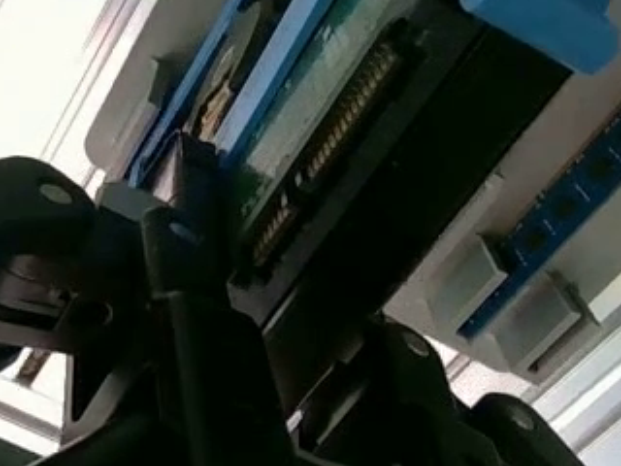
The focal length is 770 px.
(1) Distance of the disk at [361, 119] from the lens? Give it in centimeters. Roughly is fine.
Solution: I'd say 11 centimeters.
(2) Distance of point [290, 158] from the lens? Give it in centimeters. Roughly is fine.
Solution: I'd say 12 centimeters.
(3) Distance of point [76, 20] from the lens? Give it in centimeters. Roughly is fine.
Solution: I'd say 26 centimeters.
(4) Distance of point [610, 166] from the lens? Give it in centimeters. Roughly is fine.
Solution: I'd say 28 centimeters.
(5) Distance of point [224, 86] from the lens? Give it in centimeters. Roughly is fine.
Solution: I'd say 18 centimeters.
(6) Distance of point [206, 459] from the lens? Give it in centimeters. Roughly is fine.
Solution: I'd say 7 centimeters.
